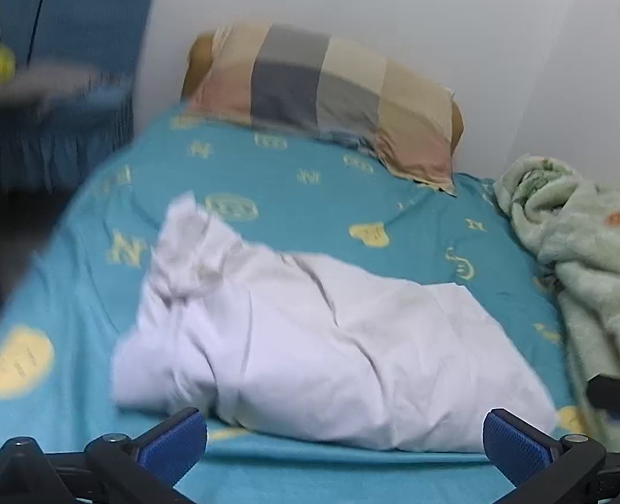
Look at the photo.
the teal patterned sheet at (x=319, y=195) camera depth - 74 centimeters
